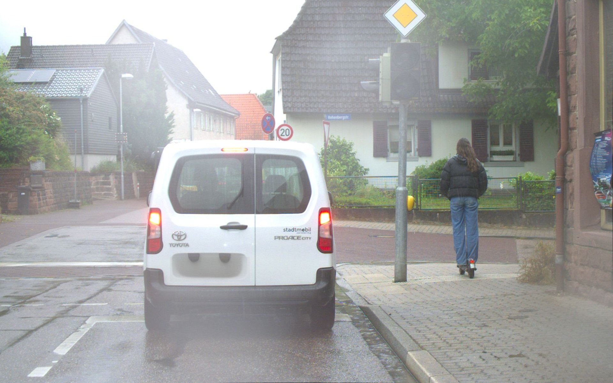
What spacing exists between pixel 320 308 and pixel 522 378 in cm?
264

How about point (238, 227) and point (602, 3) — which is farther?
point (602, 3)

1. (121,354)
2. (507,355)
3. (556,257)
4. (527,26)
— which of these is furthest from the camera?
(527,26)

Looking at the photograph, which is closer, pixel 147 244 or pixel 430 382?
pixel 430 382

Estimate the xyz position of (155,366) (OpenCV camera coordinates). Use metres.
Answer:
(-1.19, 1.43, 8.79)

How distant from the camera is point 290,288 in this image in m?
9.74

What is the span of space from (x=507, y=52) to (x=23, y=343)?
24515mm

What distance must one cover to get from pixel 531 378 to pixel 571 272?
14.8 ft

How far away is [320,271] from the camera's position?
9.78 meters

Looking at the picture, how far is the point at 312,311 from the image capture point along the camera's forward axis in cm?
1003

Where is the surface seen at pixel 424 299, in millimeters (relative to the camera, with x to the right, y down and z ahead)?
(1383, 1281, 12634)

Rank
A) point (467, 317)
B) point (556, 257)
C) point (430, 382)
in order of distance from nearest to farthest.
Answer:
point (430, 382)
point (467, 317)
point (556, 257)

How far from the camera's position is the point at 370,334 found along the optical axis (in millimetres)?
10176

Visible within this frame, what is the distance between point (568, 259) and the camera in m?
11.7

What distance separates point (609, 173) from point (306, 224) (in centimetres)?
340

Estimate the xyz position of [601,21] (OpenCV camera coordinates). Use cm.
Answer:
(304, -169, 1120)

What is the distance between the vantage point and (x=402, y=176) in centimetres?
3855

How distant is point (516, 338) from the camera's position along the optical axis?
30.0 feet

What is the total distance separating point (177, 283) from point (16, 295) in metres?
4.53

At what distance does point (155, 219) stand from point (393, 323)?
95.1 inches

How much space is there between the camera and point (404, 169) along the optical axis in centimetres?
3851

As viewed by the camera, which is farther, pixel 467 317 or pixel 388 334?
pixel 467 317

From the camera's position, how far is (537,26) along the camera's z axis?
3021 cm
